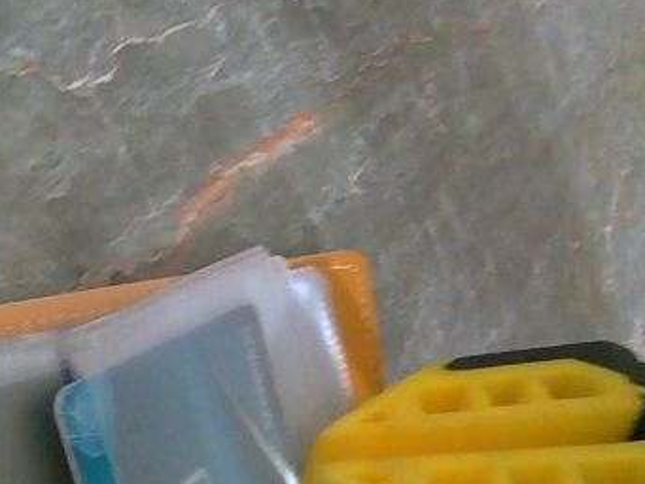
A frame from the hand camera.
In this picture, how far from the camera is the point at (551,86), in m?
Answer:
0.301 m.
Camera distance of the point at (422,352), in m?
Answer:
0.200 m.
How long would a straight line from the point at (235,428) to the point at (411,224) be, in m?
Answer:
0.095 m.
Determine whether the point at (152,133) or the point at (411,224) is closer to the camera.
Answer:
The point at (152,133).
How far back from the lens is the point at (367,432), in m?
Answer:
0.140 m.
depth of the point at (235,428)
In m, please.
Answer:
0.126 m.
